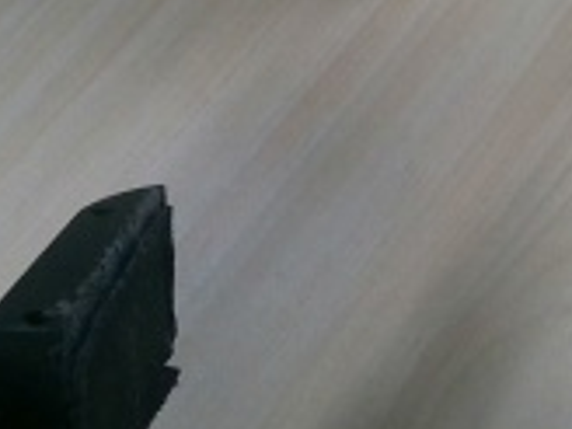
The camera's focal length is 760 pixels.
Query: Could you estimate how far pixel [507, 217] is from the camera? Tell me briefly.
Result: About 16.0 cm.
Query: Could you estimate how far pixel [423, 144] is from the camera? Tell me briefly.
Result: About 16.8 cm.
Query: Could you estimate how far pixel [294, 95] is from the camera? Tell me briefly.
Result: About 17.6 cm.
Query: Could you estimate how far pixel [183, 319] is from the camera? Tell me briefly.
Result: About 16.1 cm.
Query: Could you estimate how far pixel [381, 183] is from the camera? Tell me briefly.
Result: About 16.6 cm.
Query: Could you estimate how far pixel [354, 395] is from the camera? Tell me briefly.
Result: About 15.2 cm.
